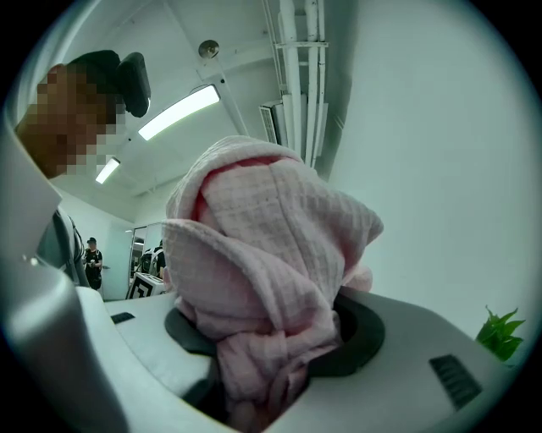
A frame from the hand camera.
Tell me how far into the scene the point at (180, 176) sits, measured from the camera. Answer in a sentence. Relative to the camera, the point at (180, 176) sits at a depth of 2.716 meters.
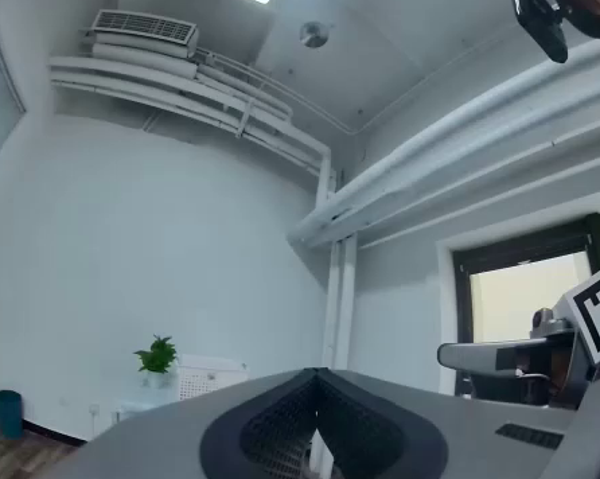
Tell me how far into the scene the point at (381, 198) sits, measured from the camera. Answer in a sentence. Relative to the camera, the point at (381, 198) sits at a depth of 1.196 meters.
